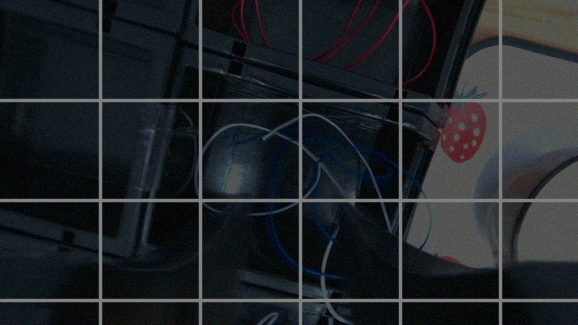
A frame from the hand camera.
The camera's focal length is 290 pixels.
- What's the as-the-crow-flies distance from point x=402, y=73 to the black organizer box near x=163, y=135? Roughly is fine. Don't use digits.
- eighteen centimetres
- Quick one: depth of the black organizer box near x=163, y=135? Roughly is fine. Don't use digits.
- fifteen centimetres
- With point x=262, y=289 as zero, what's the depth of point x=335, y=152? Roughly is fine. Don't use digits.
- seven centimetres
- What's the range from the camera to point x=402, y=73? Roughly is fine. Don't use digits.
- twenty-three centimetres
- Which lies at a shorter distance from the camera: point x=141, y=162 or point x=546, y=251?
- point x=141, y=162
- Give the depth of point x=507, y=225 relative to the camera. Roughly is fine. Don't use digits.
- nineteen centimetres
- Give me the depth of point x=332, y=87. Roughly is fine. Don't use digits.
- sixteen centimetres
